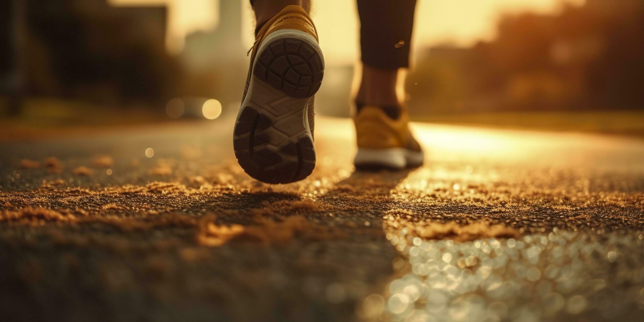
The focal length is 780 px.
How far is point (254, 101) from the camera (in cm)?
93.4
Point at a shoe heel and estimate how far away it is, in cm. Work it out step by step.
Pixel: (291, 65)
Opposite edges: (261, 51), (321, 80)
Size in the image = √((321 − 261)² + (80 − 51)²) = 67 px
Real size ≈ 8.0 cm
Depth = focal length × real size ÷ size in the image = 780 × 8.0 ÷ 67 = 93.1 cm
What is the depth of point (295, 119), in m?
0.944
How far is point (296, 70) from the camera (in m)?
0.926
